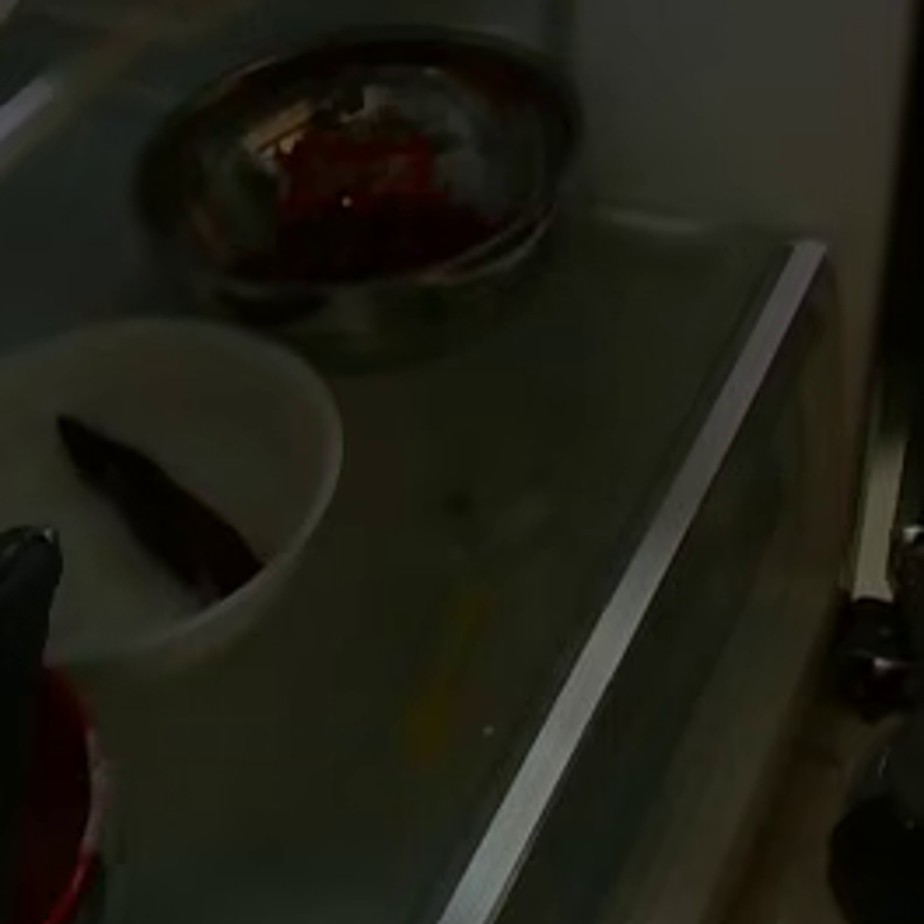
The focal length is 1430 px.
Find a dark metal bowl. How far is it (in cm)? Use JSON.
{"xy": [491, 117], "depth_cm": 58.5}
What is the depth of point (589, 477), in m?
0.518
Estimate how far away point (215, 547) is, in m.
0.478
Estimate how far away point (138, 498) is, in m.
0.502
